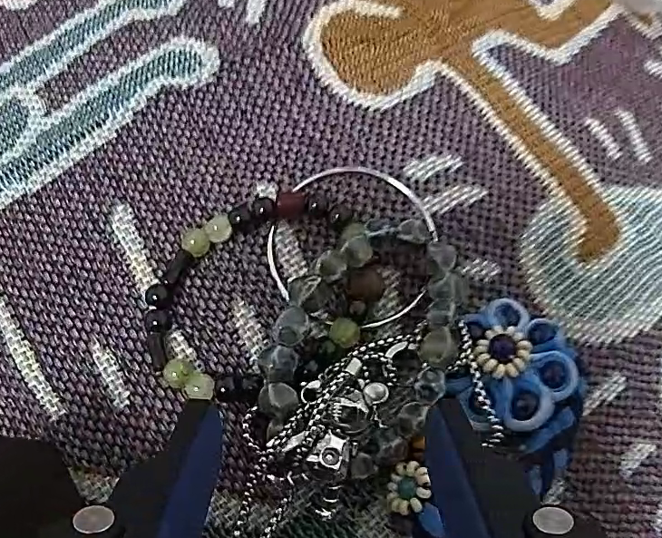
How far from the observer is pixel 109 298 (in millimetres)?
154

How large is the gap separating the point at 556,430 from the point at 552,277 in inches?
1.98

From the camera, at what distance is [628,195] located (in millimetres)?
182

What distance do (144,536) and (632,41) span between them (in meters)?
0.26

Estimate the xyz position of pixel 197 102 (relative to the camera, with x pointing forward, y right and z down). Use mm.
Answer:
(179, -45, -56)

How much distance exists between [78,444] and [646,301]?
183 millimetres

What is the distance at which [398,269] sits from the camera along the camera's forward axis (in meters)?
0.16

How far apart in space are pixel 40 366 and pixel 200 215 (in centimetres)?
6.7

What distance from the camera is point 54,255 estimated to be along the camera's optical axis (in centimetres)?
15.7

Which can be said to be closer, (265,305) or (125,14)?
(265,305)

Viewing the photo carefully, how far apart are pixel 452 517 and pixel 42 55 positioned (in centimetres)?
20.5

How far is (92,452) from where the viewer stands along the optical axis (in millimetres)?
138

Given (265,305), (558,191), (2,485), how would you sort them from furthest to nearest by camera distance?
(558,191) → (265,305) → (2,485)

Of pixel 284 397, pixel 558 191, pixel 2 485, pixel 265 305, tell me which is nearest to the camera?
pixel 2 485

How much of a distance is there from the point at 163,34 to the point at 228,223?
0.282 feet

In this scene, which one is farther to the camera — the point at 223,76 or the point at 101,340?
the point at 223,76

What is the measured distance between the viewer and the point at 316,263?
6.28 inches

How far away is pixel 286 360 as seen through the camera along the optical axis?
0.14m

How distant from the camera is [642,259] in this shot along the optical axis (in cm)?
17.3

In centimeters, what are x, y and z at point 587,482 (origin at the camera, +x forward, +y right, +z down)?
(14.6, 7.7, 6.4)

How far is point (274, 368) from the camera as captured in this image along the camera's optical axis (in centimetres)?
14.0

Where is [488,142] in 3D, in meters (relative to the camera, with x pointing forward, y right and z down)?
(0.183, 0.054, -0.043)

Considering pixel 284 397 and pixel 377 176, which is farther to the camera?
pixel 377 176
